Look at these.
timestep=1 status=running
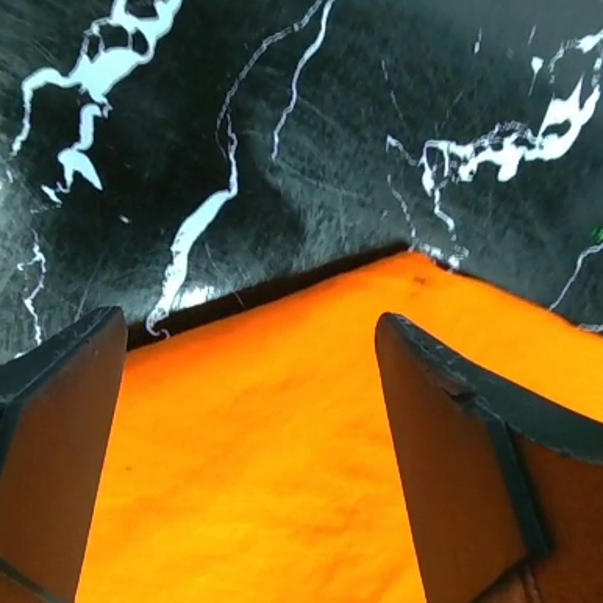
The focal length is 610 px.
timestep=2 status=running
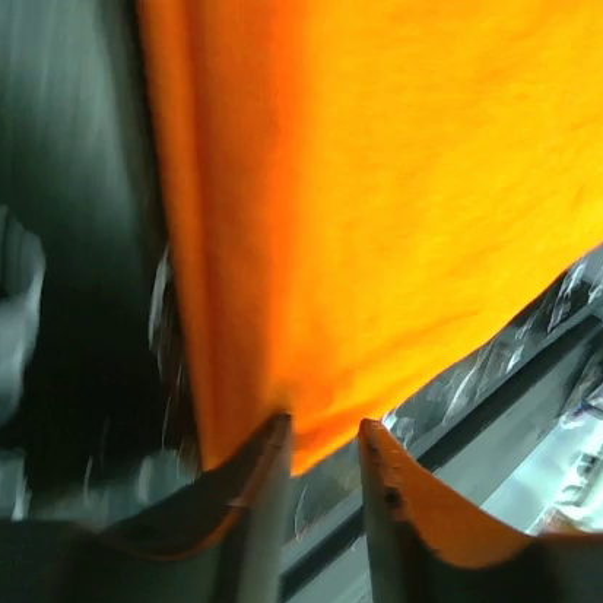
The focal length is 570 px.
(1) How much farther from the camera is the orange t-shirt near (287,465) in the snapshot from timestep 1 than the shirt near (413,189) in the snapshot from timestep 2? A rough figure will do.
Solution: 8cm
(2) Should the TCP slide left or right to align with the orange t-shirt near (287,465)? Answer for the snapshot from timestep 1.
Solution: right
